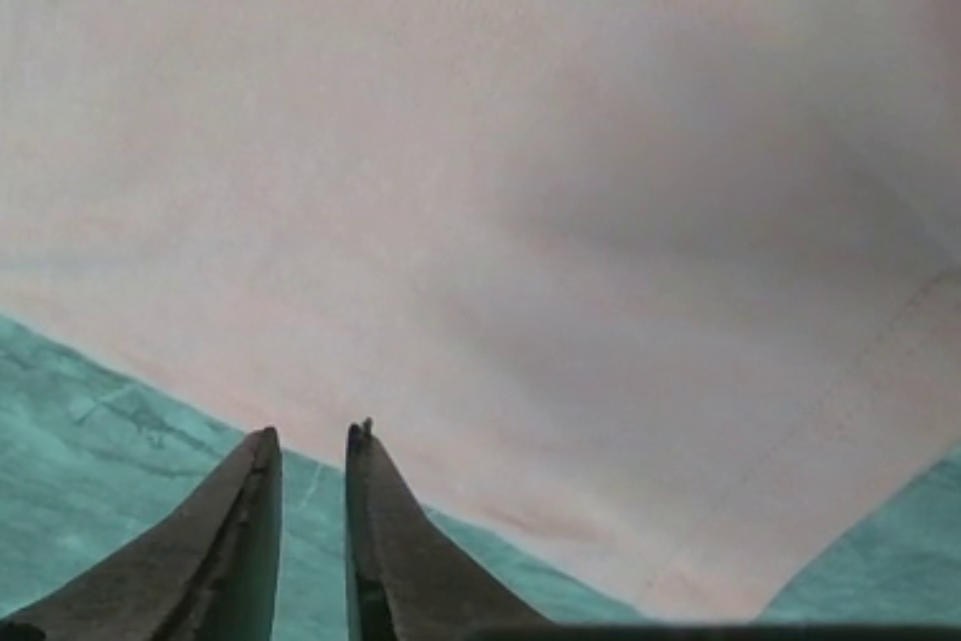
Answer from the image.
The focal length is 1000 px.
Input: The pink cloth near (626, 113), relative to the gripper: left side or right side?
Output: right
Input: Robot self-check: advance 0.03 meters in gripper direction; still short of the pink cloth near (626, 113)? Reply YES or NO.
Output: YES
